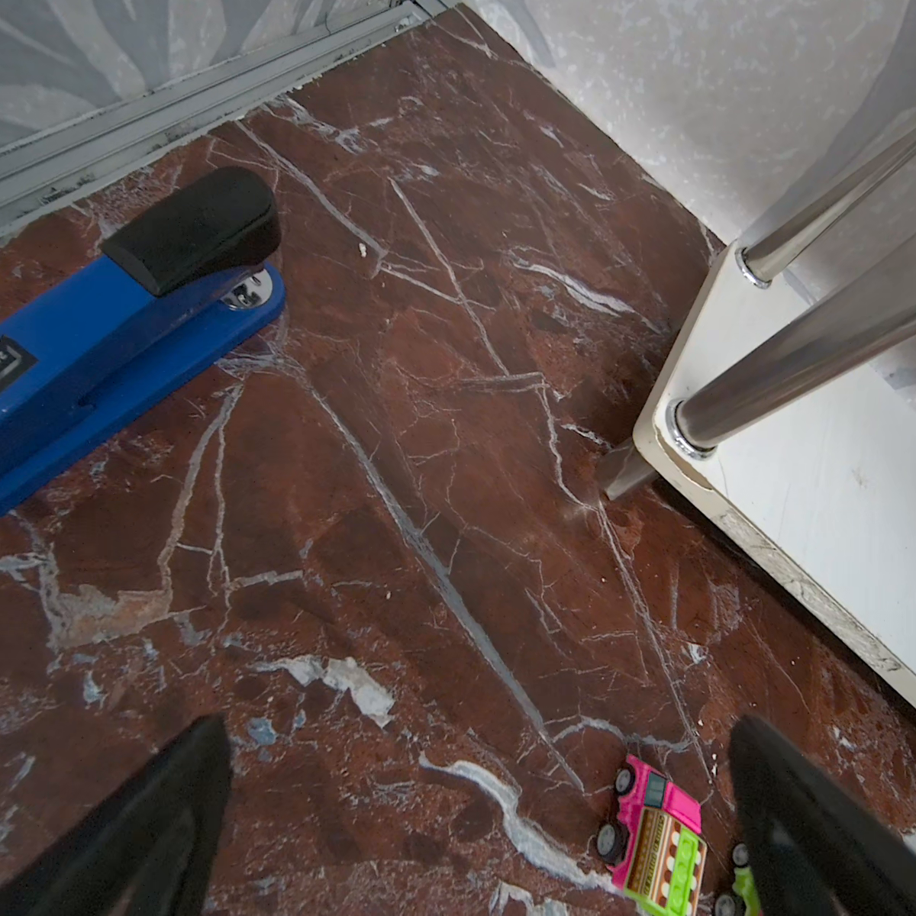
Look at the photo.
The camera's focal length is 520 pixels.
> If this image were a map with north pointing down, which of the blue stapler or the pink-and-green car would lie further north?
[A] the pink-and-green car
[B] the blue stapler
[A] the pink-and-green car
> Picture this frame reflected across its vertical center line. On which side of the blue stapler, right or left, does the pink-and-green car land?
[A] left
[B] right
[A] left
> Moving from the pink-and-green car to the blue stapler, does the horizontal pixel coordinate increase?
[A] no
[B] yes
[A] no
